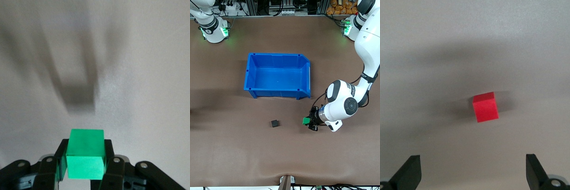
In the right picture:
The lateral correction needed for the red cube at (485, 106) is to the right.
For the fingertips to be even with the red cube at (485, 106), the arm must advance 12 cm.
